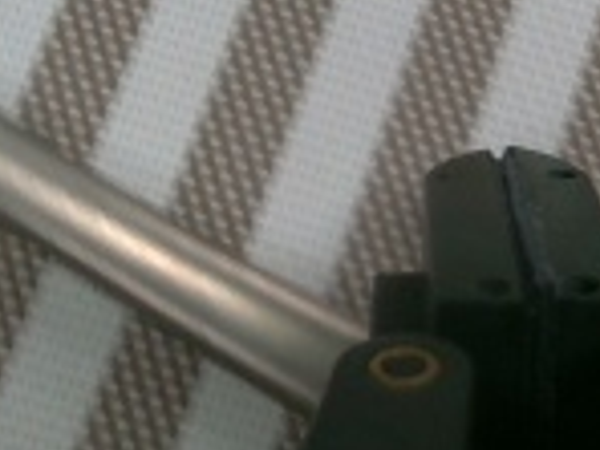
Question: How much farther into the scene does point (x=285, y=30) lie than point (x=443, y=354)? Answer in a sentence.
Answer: How much farther point (x=285, y=30) is than point (x=443, y=354) from the camera: 4.3 centimeters.

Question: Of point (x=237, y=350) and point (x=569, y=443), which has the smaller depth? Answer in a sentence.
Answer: Between point (x=237, y=350) and point (x=569, y=443), the one more in the foreground is point (x=569, y=443).

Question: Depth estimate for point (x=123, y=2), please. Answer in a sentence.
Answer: The depth of point (x=123, y=2) is 11.7 centimeters.

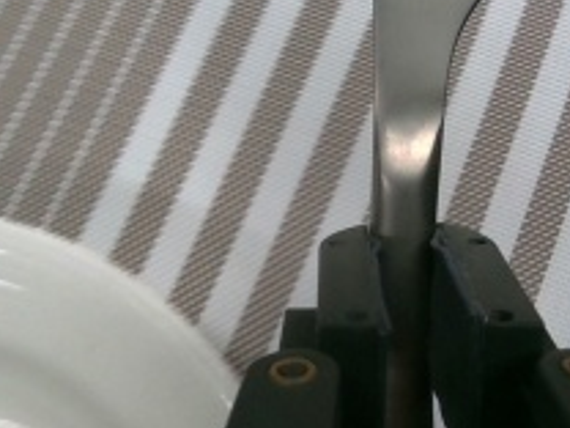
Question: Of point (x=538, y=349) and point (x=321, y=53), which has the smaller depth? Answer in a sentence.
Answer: Between point (x=538, y=349) and point (x=321, y=53), the one more in the foreground is point (x=538, y=349).

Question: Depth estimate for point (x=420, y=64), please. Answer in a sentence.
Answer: The depth of point (x=420, y=64) is 9.6 centimeters.

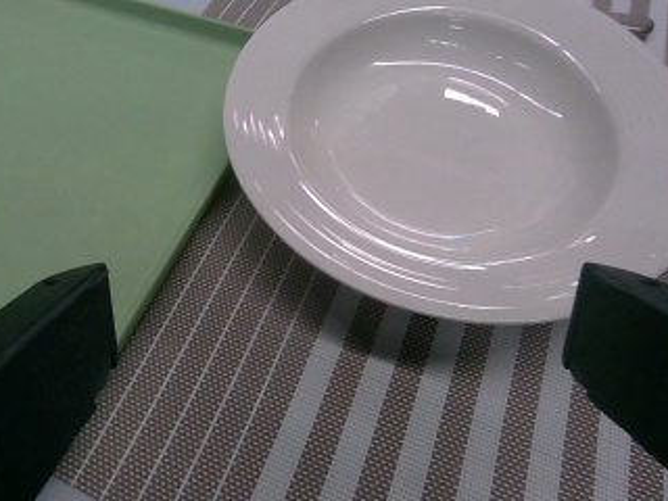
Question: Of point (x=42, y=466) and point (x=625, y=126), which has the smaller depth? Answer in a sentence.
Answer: Between point (x=42, y=466) and point (x=625, y=126), the one more in the foreground is point (x=42, y=466).

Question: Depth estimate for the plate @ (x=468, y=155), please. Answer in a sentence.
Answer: The depth of the plate @ (x=468, y=155) is 23.5 centimeters.

